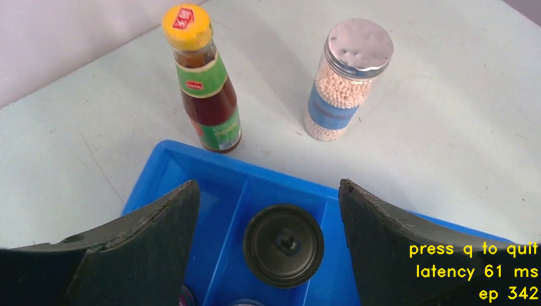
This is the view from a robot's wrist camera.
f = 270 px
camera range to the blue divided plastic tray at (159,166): 261 mm
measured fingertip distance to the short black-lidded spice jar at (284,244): 70 mm
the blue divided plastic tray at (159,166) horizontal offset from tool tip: Left 105 mm
